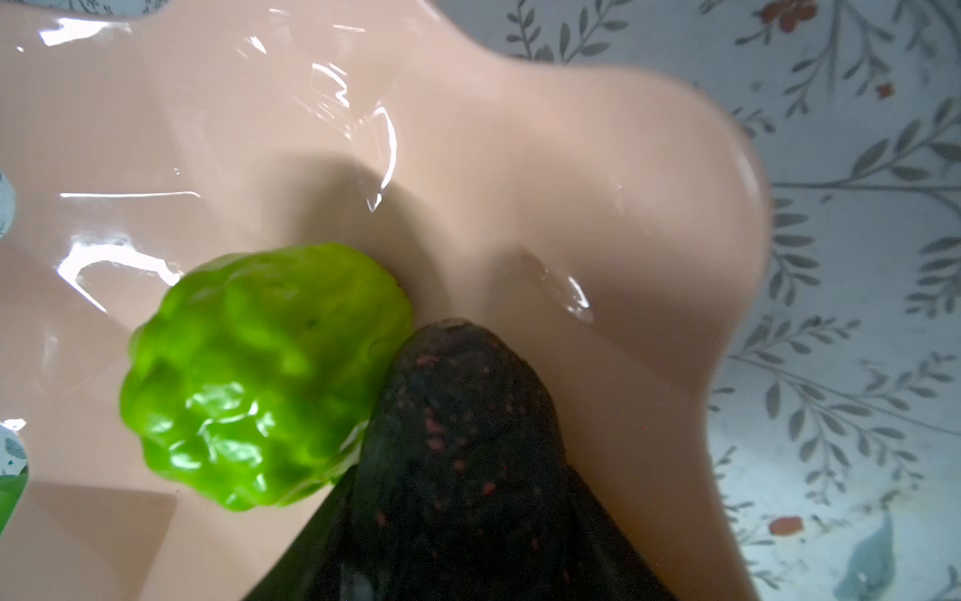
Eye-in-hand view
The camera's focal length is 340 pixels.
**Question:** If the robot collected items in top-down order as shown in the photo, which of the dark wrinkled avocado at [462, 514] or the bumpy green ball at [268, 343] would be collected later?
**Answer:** the dark wrinkled avocado

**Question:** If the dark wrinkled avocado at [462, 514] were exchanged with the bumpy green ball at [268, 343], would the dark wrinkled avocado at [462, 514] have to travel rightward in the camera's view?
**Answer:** no

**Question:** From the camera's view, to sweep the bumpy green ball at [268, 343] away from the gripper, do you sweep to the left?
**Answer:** yes

